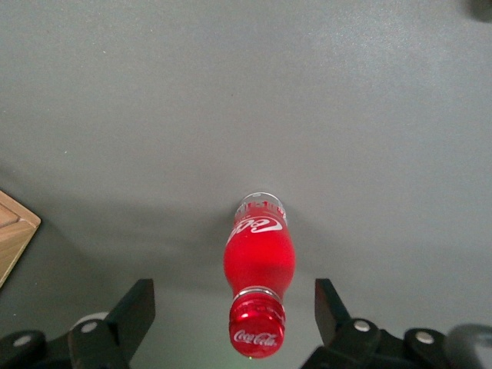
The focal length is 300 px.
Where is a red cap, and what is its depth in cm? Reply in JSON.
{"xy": [257, 317], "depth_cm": 13.9}
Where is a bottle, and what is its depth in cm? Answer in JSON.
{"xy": [258, 254], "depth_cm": 18.7}
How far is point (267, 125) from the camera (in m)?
0.299
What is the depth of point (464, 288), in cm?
32.8
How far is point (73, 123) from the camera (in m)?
0.307
